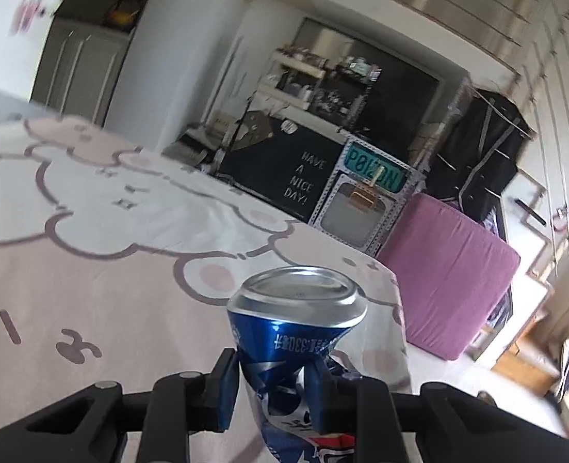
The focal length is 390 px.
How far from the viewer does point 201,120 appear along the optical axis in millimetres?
2506

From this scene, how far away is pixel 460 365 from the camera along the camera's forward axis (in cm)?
206.7

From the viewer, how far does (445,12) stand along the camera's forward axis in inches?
66.92

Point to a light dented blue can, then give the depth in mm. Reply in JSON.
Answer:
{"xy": [297, 348], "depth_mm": 123}

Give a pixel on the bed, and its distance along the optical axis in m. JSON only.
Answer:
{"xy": [78, 255], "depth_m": 0.336}

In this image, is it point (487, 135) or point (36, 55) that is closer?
point (36, 55)

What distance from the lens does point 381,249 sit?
2002 mm

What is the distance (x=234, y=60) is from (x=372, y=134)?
1021mm

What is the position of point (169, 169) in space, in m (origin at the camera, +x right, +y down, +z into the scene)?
(-0.200, -0.110, 0.648)

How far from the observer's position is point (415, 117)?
2284mm

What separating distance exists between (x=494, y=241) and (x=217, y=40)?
6.413 feet

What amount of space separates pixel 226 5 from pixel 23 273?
2195 mm

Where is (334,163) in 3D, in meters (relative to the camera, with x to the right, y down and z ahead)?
(0.271, -0.374, 2.083)

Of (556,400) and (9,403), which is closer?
(9,403)

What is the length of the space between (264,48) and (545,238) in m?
2.091

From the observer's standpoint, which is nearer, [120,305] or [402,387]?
[120,305]

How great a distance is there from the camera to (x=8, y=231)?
312mm

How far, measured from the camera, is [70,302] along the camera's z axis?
276 mm

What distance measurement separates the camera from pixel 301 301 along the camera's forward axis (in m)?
0.133
